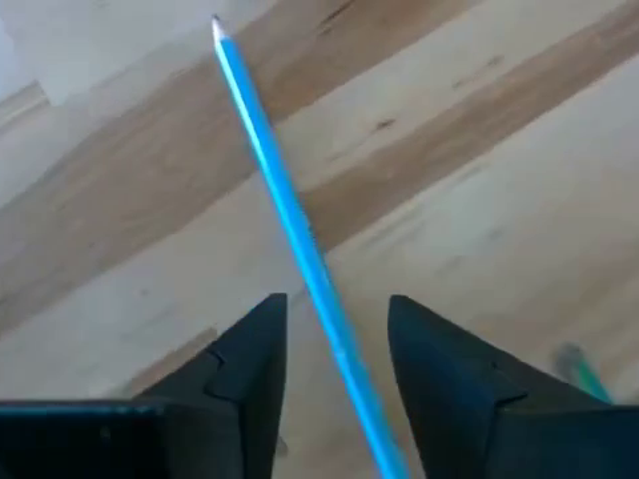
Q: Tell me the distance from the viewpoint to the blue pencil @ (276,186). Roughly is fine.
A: 137 mm
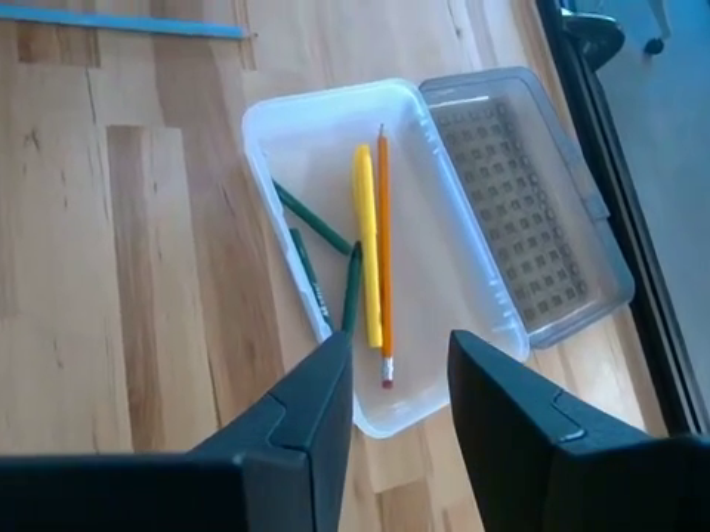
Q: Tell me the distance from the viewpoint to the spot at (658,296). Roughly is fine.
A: 426 mm
